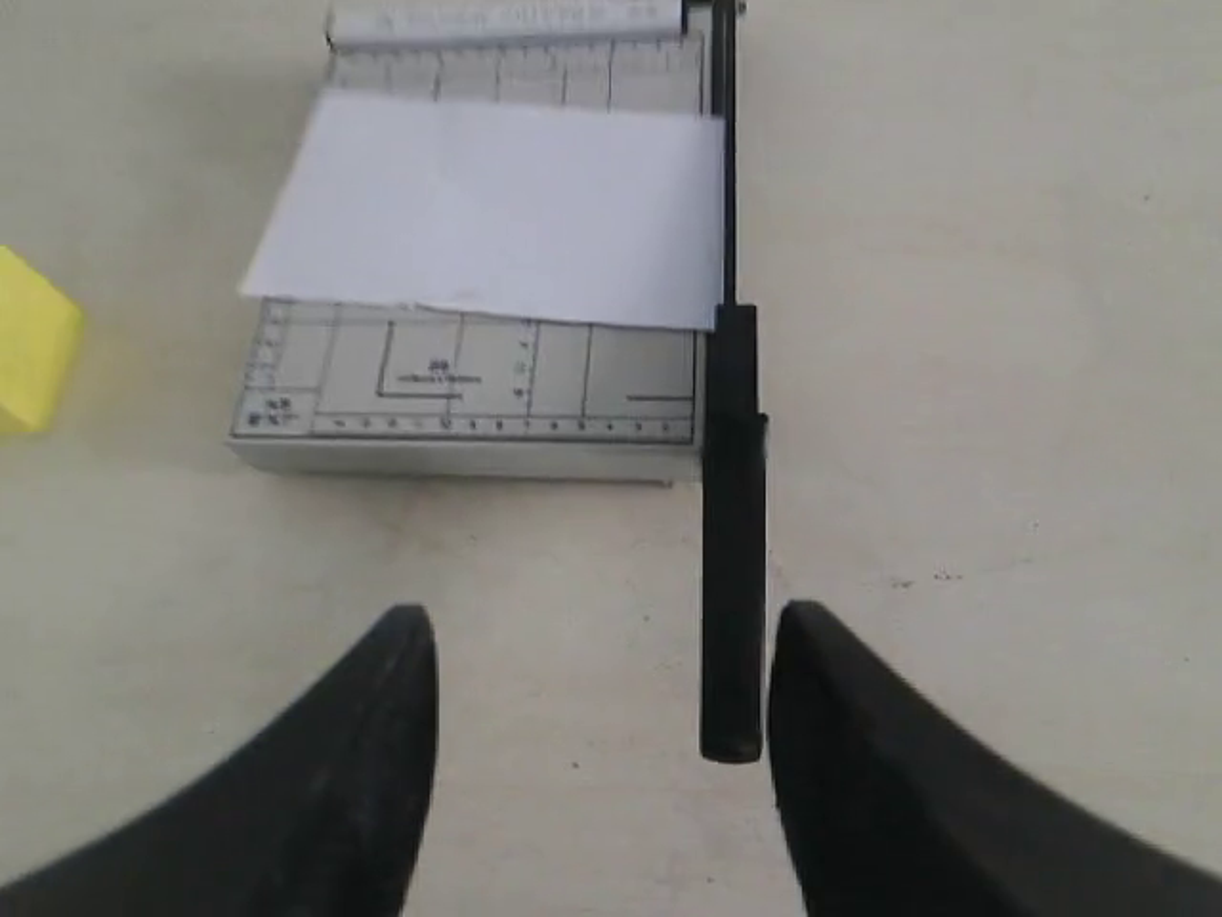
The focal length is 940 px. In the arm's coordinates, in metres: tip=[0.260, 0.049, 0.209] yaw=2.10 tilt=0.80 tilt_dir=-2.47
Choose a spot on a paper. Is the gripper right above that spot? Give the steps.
Paper: at (562, 214)
Going straight down, the gripper lands at: (681, 784)
Offset right in the picture ~ -0.043 m
Offset up in the picture ~ 0.212 m
Picture right, in the arm's axes = (cos(yaw), sin(yaw)) = (cos(2.10), sin(2.10)) = (-0.505, 0.863)
Picture up, in the arm's axes = (-sin(yaw), cos(yaw)) = (-0.863, -0.505)
Move = offset right * picture right + offset up * picture up = -0.043 * (-0.505, 0.863) + 0.212 * (-0.863, -0.505) = (-0.161, -0.144) m
New position = tip + move = (0.260, 0.049) + (-0.161, -0.144) = (0.099, -0.095) m
Length of the move = sqrt((-0.161)**2 + (-0.144)**2) = 0.216 m
Lined up (within 0.02 m)? 0.216 >= 0.02, so no
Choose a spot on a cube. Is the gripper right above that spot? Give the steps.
Cube: at (41, 319)
Going straight down, the gripper lands at: (681, 784)
Offset right in the picture ~ -0.264 m
Offset up in the picture ~ 0.179 m
Picture right, in the arm's axes = (cos(yaw), sin(yaw)) = (cos(2.10), sin(2.10)) = (-0.505, 0.863)
Picture up, in the arm's axes = (-sin(yaw), cos(yaw)) = (-0.863, -0.505)
Move = offset right * picture right + offset up * picture up = -0.264 * (-0.505, 0.863) + 0.179 * (-0.863, -0.505) = (-0.021, -0.318) m
New position = tip + move = (0.260, 0.049) + (-0.021, -0.318) = (0.239, -0.269) m
Length of the move = sqrt((-0.021)**2 + (-0.318)**2) = 0.319 m
Lined up (within 0.02 m)? 0.319 >= 0.02, so no
